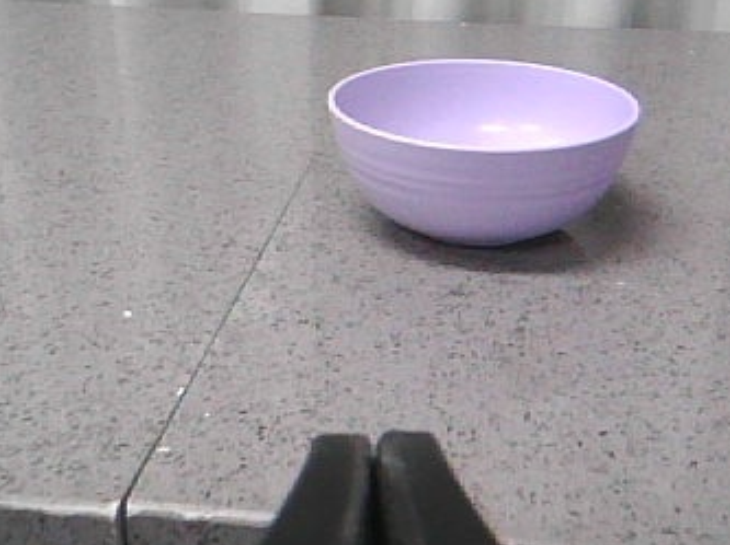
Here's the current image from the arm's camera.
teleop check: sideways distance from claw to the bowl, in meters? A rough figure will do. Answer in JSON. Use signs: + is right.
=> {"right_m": 0.04}
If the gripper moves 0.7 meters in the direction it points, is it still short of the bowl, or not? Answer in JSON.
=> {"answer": false}
